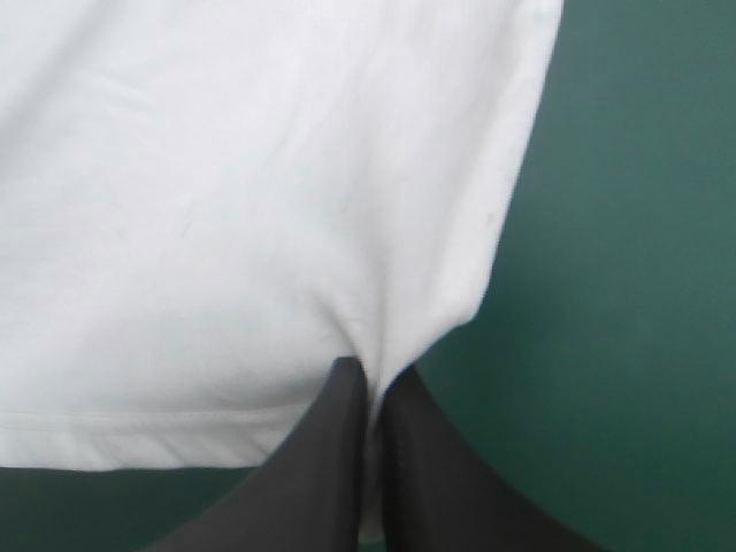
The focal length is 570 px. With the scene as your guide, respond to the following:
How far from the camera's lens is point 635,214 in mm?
207

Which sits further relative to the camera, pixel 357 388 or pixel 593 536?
pixel 593 536

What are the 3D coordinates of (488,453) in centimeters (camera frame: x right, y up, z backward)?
(4.8, -8.1, -22.6)

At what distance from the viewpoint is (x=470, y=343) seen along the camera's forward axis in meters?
0.22

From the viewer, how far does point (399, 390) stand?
10.1cm

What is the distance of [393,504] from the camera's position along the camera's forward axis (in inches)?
3.52

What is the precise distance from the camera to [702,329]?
210mm

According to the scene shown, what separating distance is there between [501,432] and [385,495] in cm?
14.1

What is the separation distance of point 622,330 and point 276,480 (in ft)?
0.58

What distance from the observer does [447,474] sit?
0.251 ft

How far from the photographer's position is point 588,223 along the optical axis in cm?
21.0

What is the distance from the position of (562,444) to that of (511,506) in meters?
0.17

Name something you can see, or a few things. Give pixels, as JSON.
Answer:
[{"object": "T-shirt", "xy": [231, 230]}]

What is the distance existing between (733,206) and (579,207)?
51 millimetres

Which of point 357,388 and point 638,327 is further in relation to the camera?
point 638,327

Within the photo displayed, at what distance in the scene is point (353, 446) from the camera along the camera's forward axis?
0.275 ft

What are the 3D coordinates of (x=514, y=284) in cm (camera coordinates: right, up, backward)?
(5.6, -1.3, -21.7)
